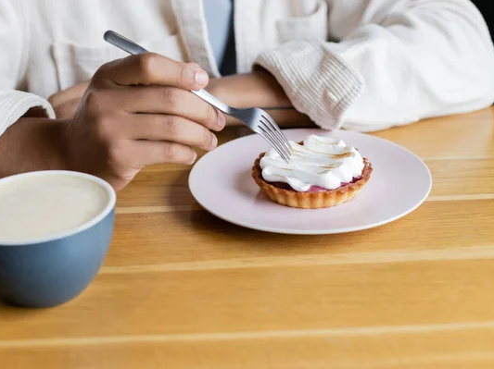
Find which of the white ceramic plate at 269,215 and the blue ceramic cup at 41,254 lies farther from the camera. white ceramic plate
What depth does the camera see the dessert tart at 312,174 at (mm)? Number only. 678
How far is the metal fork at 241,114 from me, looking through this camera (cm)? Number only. 69.5
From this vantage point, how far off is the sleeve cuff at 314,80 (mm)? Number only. 798
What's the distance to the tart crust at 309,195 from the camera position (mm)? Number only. 665
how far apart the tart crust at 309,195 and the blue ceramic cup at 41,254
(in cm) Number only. 21.7
